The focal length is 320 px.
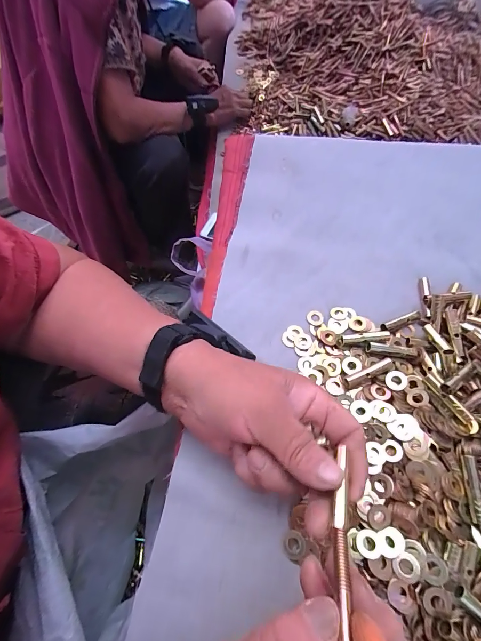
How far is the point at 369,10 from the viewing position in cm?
81.5

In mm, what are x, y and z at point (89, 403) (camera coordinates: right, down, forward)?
(-163, 90, 347)

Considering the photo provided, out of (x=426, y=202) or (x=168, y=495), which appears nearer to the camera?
(x=168, y=495)

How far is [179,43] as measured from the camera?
2.702ft

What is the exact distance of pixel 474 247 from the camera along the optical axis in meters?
0.346

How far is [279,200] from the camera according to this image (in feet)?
1.228

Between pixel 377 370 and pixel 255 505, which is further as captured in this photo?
pixel 377 370

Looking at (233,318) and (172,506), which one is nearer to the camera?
(172,506)

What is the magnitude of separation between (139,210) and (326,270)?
0.591 m

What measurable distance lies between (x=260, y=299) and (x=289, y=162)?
20.0 cm

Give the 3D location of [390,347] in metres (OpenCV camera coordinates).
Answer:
(0.135, 0.025, 0.289)

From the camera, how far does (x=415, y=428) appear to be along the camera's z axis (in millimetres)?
252

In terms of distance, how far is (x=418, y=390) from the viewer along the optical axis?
0.267 m

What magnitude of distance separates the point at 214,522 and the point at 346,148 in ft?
1.451

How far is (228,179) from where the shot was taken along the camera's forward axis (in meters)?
0.403

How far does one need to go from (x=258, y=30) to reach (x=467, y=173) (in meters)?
0.885

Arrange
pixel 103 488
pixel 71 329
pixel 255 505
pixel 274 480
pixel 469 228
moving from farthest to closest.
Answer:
pixel 103 488
pixel 469 228
pixel 71 329
pixel 255 505
pixel 274 480

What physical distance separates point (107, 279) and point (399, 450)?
0.953 ft

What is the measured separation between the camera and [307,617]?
13.7cm

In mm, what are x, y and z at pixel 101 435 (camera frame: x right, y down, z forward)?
(-148, 123, 341)

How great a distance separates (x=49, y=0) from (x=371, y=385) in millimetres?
748

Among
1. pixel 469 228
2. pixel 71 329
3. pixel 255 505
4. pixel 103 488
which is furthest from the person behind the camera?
pixel 103 488

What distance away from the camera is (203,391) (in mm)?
207
